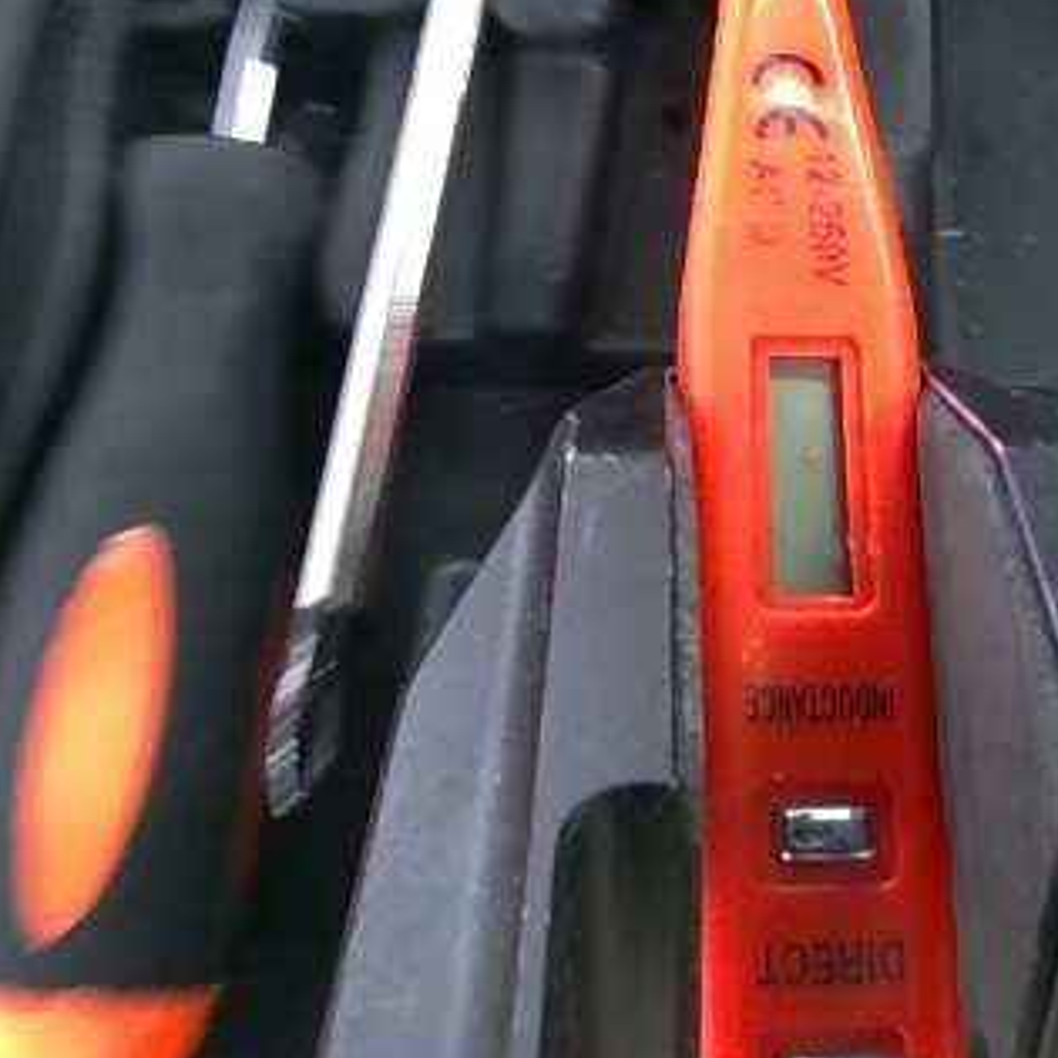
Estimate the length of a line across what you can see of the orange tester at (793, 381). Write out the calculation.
Real size: about 1.7 cm
Endpoints: (680, 385), (921, 378)
Size in the image = sqrt((921 - 680)^2 + (385 - 378)^2) = 241 px
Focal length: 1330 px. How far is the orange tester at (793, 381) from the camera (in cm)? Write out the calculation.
Distance = focal length * real size / size in the image = 1330 * 1.7 / 241 = 9.4 cm
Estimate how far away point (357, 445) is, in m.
0.114
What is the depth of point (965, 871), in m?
0.075
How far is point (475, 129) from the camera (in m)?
0.128
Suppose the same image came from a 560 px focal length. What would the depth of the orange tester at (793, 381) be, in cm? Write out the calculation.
Distance = focal length * real size / size in the image = 560 * 1.7 / 241 = 4.0 cm
